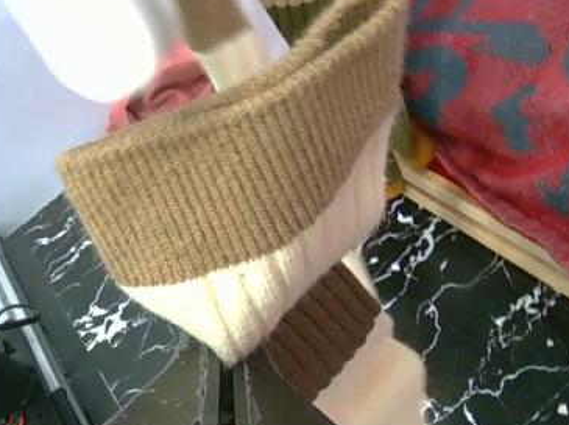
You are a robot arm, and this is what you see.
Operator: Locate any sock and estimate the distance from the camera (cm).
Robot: <247, 210>, 9.8 centimeters
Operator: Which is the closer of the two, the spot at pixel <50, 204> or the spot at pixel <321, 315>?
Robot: spot at pixel <321, 315>
